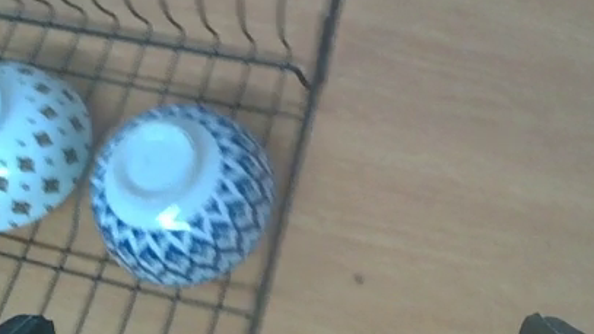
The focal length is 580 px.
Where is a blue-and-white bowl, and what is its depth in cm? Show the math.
Pixel: (181, 185)
Opposite edges: (117, 259), (246, 130)
Apparent size = √((246 − 117)² + (259 − 130)²) = 182 px
Actual size ≈ 10.6 cm
Distance = focal length × actual size / apparent size = 580 × 10.6 / 182 = 33.8 cm
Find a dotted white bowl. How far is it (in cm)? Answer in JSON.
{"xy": [0, 134], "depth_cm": 33.6}
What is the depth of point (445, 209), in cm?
38.0
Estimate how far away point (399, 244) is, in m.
0.372
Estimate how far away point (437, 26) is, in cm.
43.6
